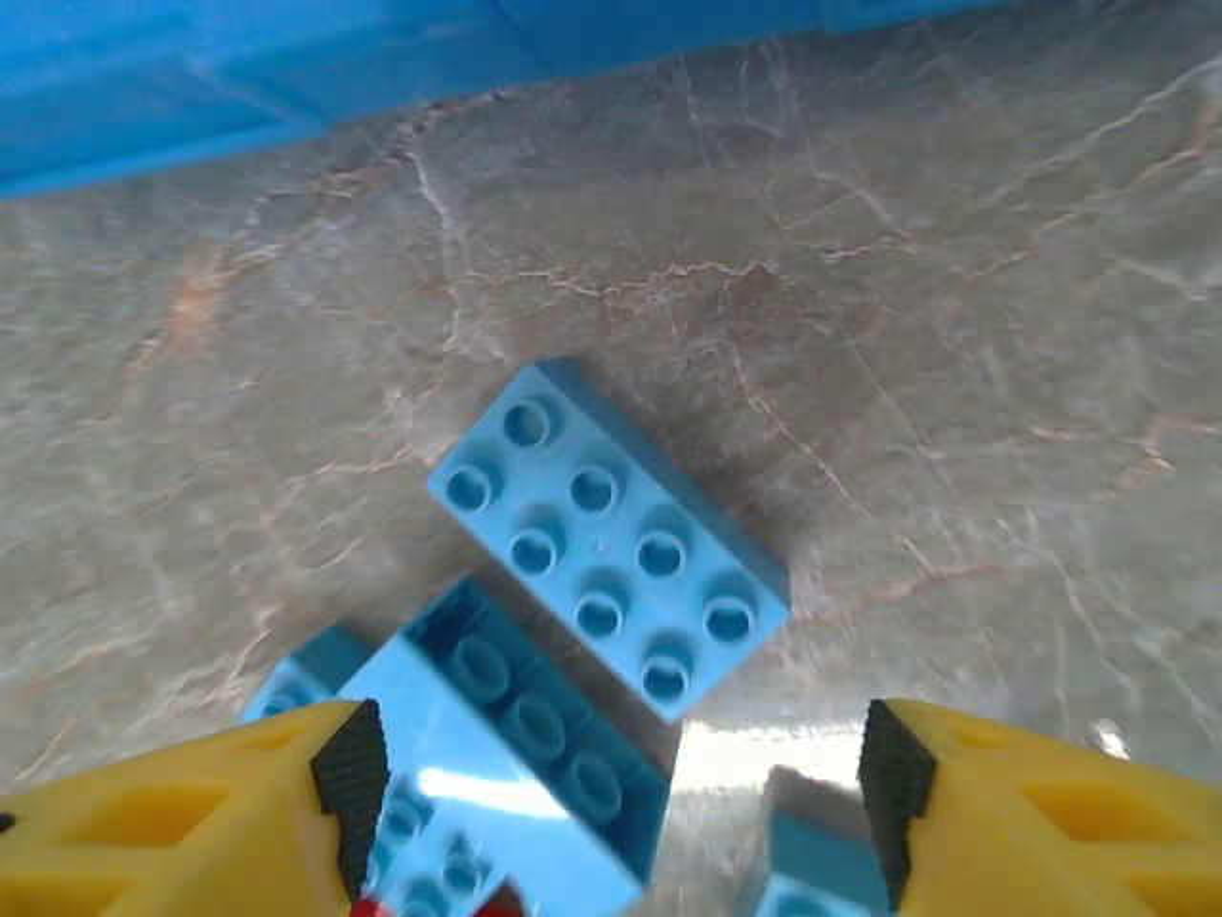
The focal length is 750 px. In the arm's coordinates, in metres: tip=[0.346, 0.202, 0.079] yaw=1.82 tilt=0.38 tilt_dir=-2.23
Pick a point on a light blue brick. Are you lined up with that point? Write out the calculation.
Light blue brick: at (608, 545)
Spot straight below the gripper: (676, 616)
Error right in the image ≈ -0.013 m
Error up in the image ≈ 0.011 m
Image right, in the arm's axes = (cos(yaw), sin(yaw)) = (cos(1.82), sin(1.82)) = (-0.247, 0.969)
Image up, in the arm's axes = (-sin(yaw), cos(yaw)) = (-0.969, -0.247)
Move = error right * image right + error up * image up = -0.013 * (-0.247, 0.969) + 0.011 * (-0.969, -0.247) = (-0.007, -0.015) m
Target = tip + move = (0.346, 0.202) + (-0.007, -0.015) = (0.339, 0.187) m
Length of the move = sqrt((-0.007)^2 + (-0.015)^2) = 0.017 m
Lined up (within 0.02 m)? 0.017 < 0.02, so yes
